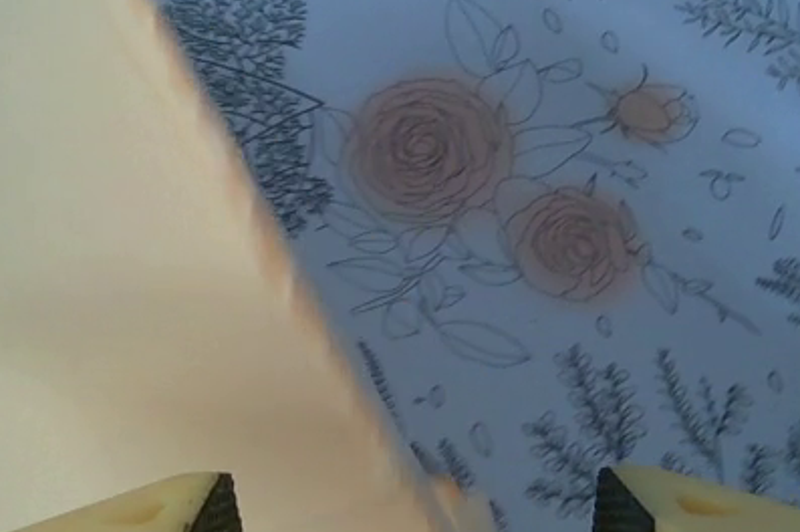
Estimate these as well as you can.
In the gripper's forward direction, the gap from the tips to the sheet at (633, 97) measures 5 inches.
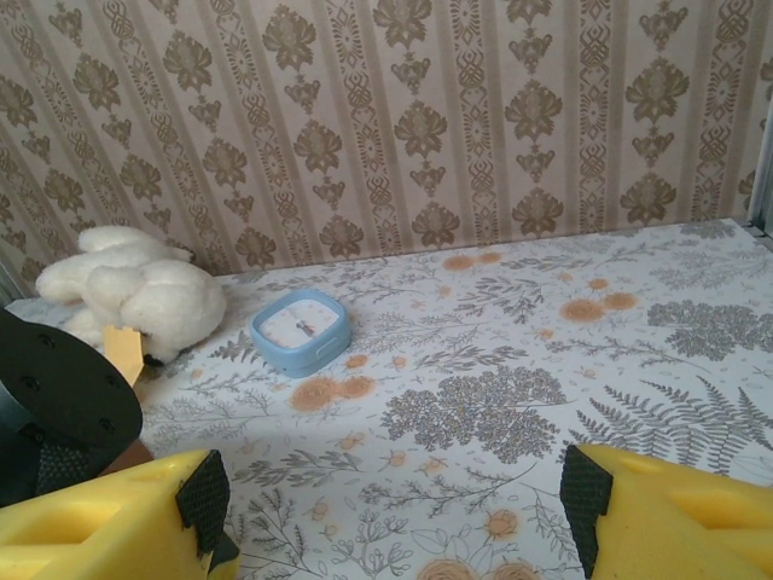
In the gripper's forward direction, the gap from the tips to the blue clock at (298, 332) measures 14 inches.
